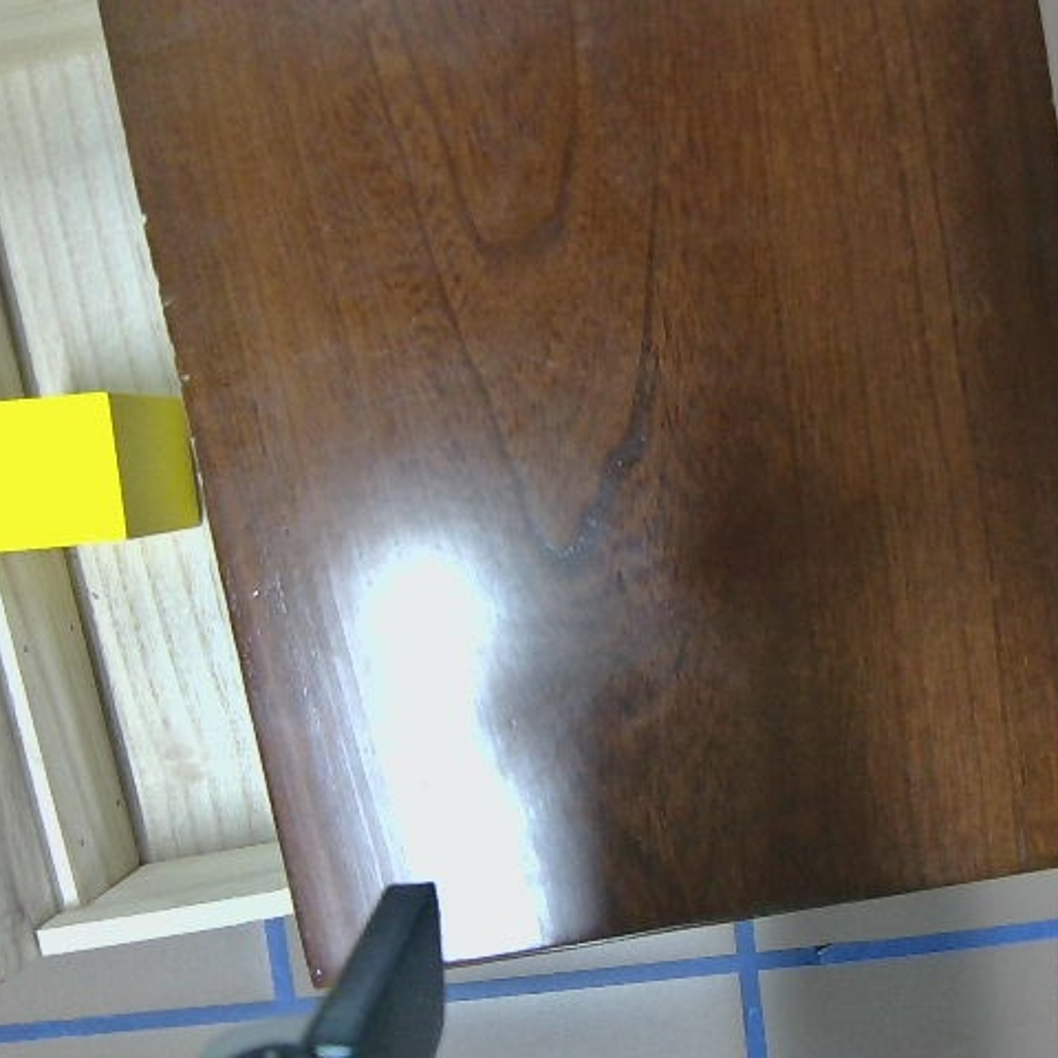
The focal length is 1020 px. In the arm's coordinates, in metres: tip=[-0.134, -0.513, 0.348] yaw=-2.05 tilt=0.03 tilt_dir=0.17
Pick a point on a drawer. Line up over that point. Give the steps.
Drawer: at (113, 814)
Spot straight below the gripper: (717, 700)
Error right in the image ≈ -0.229 m
Error up in the image ≈ -0.067 m
Image right, in the arm's axes = (cos(yaw), sin(yaw)) = (cos(-2.05), sin(-2.05)) = (-0.461, -0.887)
Image up, in the arm's axes = (-sin(yaw), cos(yaw)) = (0.887, -0.461)
Move = error right × image right + error up × image up = -0.229 × (-0.461, -0.887) + (-0.067) × (0.887, -0.461) = (0.046, 0.234) m
Target = tip + move = (-0.134, -0.513) + (0.046, 0.234) = (-0.088, -0.279) m
Distance to move = √(0.046² + 0.234²) = 0.238 m
Lined up already (within 0.02 m)? 0.238 ≥ 0.02, so no
